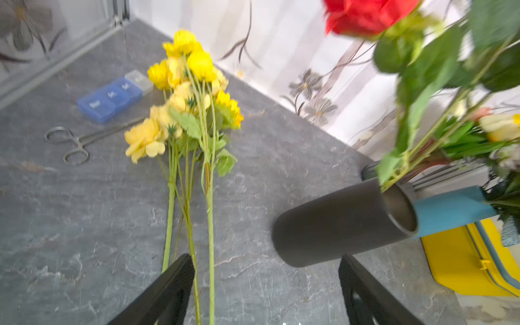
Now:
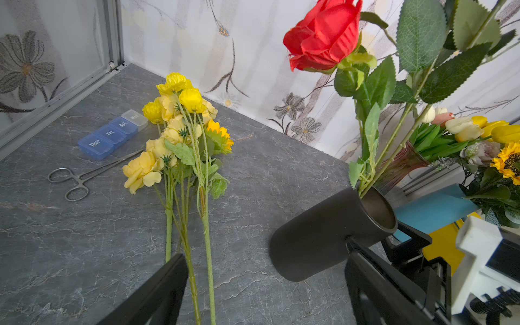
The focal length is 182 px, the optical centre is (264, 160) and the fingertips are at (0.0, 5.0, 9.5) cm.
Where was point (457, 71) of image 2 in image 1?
out of view
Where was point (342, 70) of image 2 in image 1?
[391, 39]
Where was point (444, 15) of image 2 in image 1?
out of view
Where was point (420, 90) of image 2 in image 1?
[482, 74]
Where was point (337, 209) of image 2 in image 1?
[354, 202]
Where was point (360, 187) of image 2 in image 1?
[385, 182]
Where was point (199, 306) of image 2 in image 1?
[198, 283]
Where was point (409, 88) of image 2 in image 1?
[466, 70]
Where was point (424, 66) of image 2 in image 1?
[494, 43]
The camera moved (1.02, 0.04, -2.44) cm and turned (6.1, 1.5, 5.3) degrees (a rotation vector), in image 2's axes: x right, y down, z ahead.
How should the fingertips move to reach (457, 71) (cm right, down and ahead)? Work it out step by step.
Match in image 1: out of view, so can't triangulate
Estimated depth ≈ 16.6 cm
Right of the camera ≈ 17.6 cm
Down from the camera ≈ -7.7 cm
From the fingertips = (right, down, depth) - fingertips = (17.6, -7.7, 16.6) - (0.0, 5.0, 9.5) = (17.6, -12.7, 7.1) cm
Is that point where the fingertips would close? no
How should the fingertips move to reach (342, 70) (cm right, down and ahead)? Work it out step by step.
Match in image 1: (391, 39)
Lens distortion: small
With the camera's turn undone = (391, 39) rotated by (-6.1, -1.5, -5.3) degrees = (366, 57)
Shift in x = 366 - 342 = 24 px
Pixels from centre = 366 - 264 = 102 px
Depth = (focal length * move right - pixels from centre * move ahead) / shift = (182 * 1.02 - 102 * (-2.44)) / 24 = (185.64 - (-248.88)) / 24 = 434.52 / 24 = 18.1 cm
Right of the camera ≈ 7.8 cm
Down from the camera ≈ -8.4 cm
From the fingertips = (right, down, depth) - fingertips = (7.8, -8.4, 18.1) - (0.0, 5.0, 9.5) = (7.8, -13.4, 8.6) cm
Is that point where the fingertips would close? no
